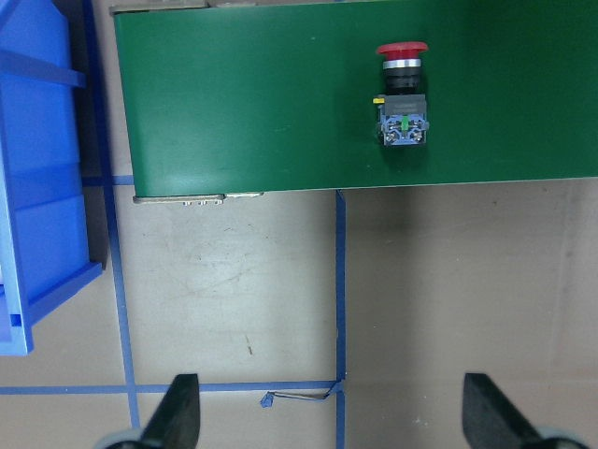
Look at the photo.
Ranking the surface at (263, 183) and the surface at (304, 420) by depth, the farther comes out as the surface at (304, 420).
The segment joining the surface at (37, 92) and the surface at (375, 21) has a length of 0.284 m.
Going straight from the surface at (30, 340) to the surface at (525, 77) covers 0.452 m.
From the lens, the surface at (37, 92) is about 0.359 m away.
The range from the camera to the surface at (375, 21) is 0.352 m.
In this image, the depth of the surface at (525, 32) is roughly 0.355 m.
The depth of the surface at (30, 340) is 0.335 m.
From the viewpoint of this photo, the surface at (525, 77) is 0.362 m away.
